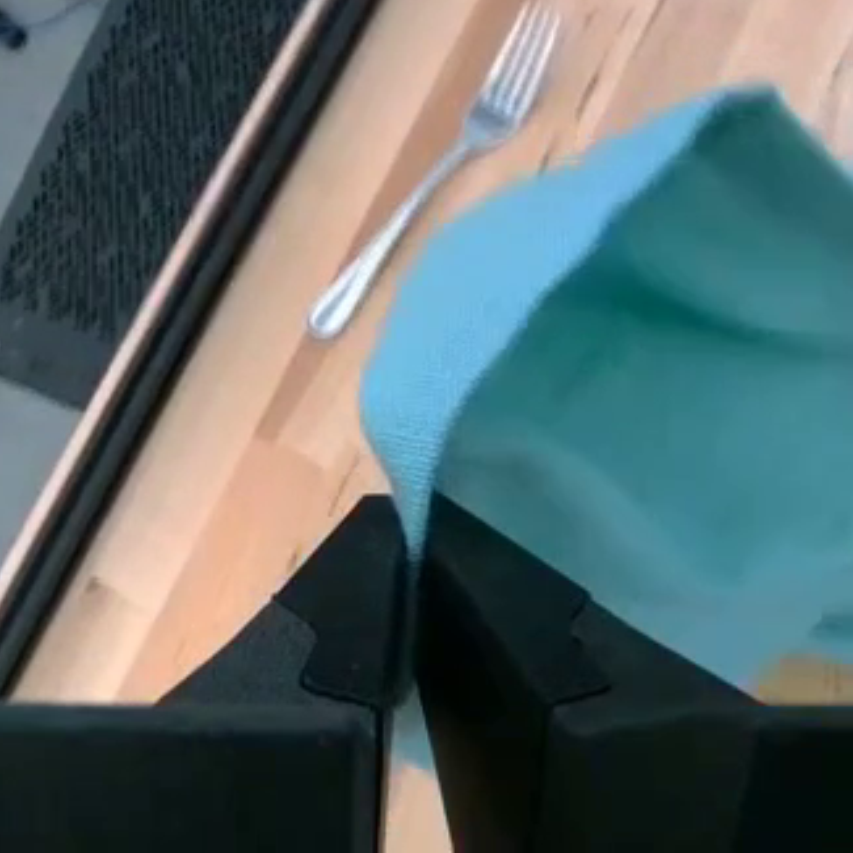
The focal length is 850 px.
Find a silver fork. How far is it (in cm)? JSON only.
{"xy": [502, 106], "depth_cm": 42.2}
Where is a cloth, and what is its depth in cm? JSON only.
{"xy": [770, 515], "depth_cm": 14.5}
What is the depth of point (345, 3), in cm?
45.9
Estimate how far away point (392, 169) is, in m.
0.437
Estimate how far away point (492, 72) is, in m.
0.429
